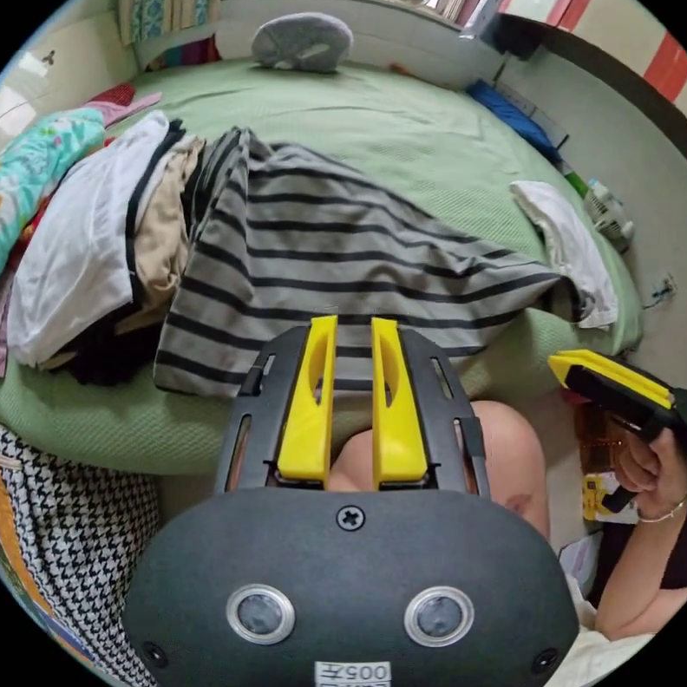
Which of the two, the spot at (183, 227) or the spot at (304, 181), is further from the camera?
The farther one is the spot at (304, 181).
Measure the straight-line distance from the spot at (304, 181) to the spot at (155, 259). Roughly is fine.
My estimate is 19 centimeters.
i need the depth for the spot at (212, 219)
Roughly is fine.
Close to 20 centimeters.
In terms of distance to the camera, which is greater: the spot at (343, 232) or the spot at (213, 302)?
The spot at (343, 232) sits farther back.
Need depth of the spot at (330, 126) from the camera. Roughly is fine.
About 40 centimeters from the camera.
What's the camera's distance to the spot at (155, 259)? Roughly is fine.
Its depth is about 18 centimeters.
